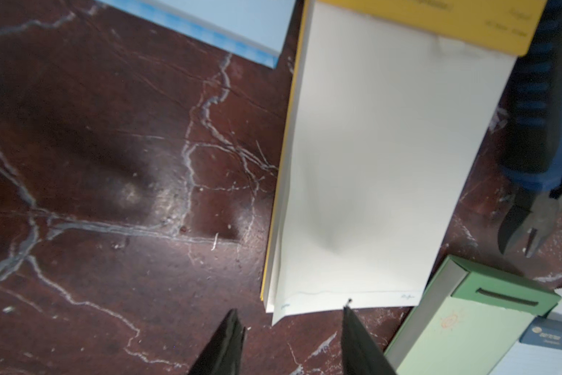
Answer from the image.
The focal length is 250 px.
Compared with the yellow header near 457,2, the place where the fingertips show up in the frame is lower.
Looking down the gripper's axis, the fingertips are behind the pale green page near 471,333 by 4.4 centimeters.
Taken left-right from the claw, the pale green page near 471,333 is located 12.2 centimeters to the right.
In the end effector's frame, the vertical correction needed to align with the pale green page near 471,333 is 7.2 centimeters down.
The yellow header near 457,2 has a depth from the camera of 8.9 centimeters.
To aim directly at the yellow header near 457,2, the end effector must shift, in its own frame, up.
